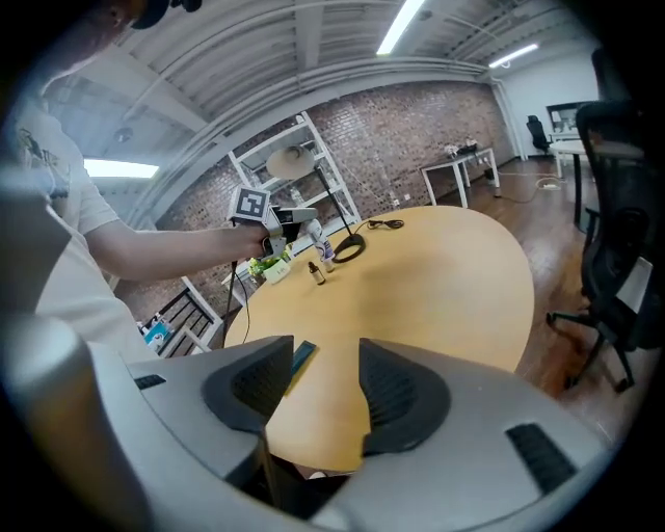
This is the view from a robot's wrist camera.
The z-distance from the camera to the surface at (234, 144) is 1876mm.
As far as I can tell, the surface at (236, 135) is 1827mm from the camera.
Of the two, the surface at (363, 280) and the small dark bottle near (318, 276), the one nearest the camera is the surface at (363, 280).
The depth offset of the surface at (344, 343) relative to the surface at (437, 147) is -1919mm.
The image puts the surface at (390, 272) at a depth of 383mm.
